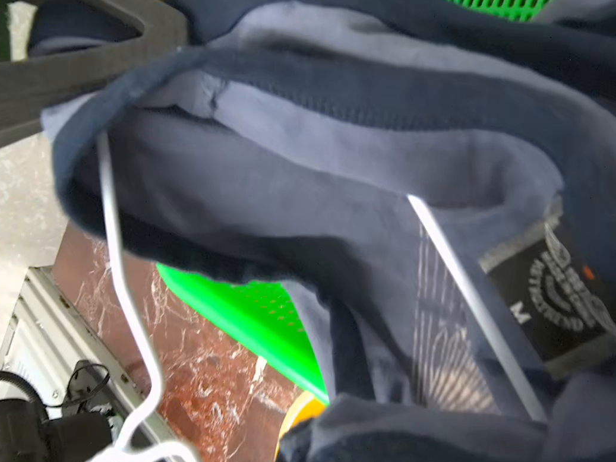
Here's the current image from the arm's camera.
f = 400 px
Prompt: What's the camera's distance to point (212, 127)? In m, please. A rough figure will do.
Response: 0.13 m.

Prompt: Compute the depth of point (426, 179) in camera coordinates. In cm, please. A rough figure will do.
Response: 11 cm.

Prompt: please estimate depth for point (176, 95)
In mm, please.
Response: 121 mm.

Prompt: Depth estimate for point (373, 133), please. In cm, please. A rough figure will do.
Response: 11 cm.

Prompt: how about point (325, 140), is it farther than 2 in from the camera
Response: Yep.

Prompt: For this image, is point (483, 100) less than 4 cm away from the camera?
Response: Nope.

